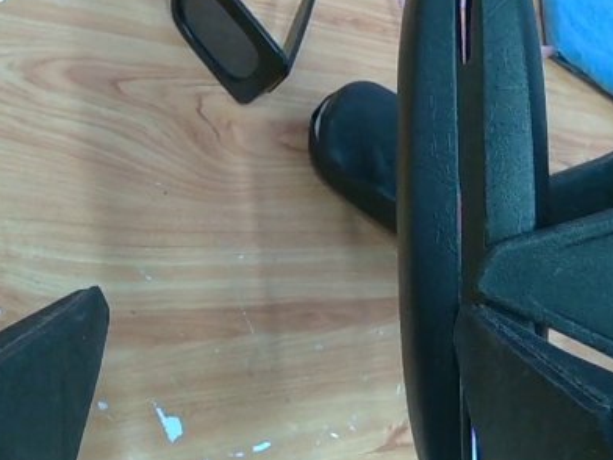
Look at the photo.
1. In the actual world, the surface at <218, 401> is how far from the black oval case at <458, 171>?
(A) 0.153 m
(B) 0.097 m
A
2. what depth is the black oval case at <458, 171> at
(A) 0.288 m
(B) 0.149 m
B
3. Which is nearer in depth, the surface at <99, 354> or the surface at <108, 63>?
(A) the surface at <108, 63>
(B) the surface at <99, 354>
B
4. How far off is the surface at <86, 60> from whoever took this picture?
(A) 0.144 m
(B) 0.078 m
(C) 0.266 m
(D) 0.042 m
C
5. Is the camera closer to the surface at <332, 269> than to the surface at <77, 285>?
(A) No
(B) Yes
A
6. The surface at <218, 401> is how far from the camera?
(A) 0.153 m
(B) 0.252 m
B
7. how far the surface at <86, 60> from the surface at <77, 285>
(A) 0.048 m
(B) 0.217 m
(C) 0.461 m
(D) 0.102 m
D
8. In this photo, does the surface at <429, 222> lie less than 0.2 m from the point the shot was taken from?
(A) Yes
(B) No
A
